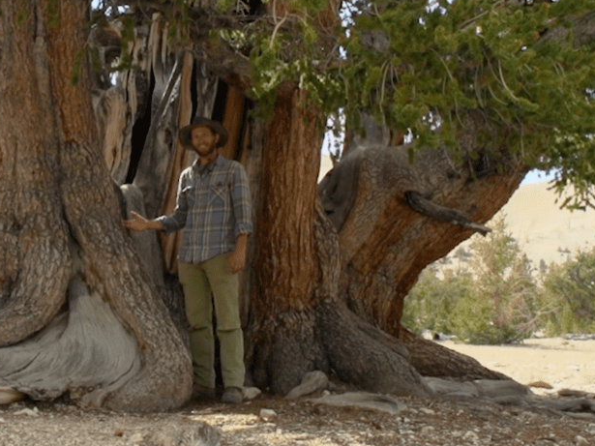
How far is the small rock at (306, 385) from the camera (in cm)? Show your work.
Endpoints: (285, 395), (328, 380)
True span ≈ 27.7 cm
Span in the image = sqrt((328 - 285)^2 + (395 - 380)^2) = 46 px
Focal length ≈ 920 px
Distance from the camera = focal length * true span / span in the image = 920 * 27.7 / 46 = 554.0 cm
